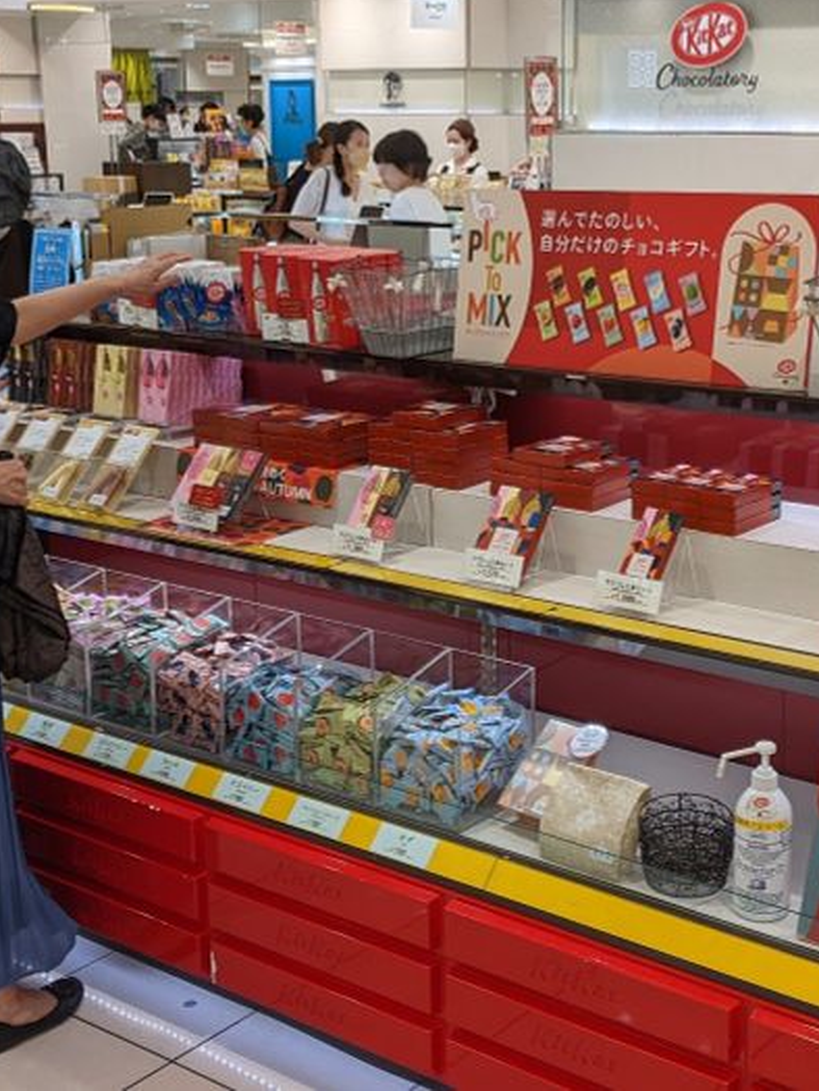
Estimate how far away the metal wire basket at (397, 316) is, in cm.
320.9
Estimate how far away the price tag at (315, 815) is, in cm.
305.9
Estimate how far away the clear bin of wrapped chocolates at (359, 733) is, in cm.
311.5
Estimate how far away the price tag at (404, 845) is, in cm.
291.6
